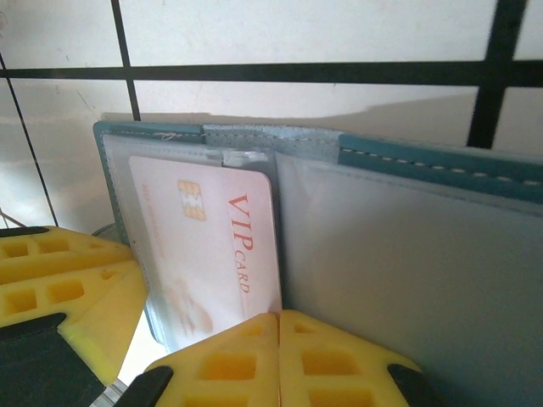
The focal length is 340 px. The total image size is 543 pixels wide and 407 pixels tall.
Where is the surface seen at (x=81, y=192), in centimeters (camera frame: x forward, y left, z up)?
(15.8, 9.0, 0.7)

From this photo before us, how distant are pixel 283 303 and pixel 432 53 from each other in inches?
2.80

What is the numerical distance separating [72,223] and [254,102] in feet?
0.478

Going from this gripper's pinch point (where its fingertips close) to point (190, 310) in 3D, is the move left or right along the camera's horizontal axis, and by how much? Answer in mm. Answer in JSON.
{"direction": "left", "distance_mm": 31}

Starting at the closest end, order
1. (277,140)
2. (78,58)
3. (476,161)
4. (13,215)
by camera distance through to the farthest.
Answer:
(476,161)
(277,140)
(78,58)
(13,215)

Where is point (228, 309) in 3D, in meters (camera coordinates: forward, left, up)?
(0.106, 0.013, -0.032)

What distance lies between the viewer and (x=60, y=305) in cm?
10.1

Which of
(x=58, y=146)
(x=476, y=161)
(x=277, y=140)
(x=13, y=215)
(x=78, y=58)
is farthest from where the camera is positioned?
(x=13, y=215)

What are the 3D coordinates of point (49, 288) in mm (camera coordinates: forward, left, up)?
(107, 71, -26)

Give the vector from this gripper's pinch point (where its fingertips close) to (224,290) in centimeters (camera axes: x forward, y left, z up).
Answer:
(1.0, 1.6, 0.9)

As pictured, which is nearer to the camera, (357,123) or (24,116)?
(357,123)

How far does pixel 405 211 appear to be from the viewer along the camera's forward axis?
6.7cm

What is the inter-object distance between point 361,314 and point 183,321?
0.072 metres

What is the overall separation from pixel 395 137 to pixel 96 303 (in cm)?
9.9

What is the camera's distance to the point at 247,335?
0.252ft

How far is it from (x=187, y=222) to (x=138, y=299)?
47 mm

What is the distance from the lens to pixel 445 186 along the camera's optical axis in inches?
2.42

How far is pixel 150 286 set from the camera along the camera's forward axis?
13.0 centimetres

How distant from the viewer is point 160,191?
0.104m

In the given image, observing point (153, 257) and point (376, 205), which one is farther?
point (153, 257)

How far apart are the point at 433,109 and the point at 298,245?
0.044m

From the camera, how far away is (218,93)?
88 millimetres

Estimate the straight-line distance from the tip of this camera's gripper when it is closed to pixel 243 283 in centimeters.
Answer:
1.6

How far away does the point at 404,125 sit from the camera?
0.064m

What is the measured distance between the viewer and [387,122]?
0.066m

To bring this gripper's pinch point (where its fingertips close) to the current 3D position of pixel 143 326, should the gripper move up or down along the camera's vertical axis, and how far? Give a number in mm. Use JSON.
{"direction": "down", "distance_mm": 28}

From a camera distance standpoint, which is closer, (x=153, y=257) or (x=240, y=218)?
(x=240, y=218)
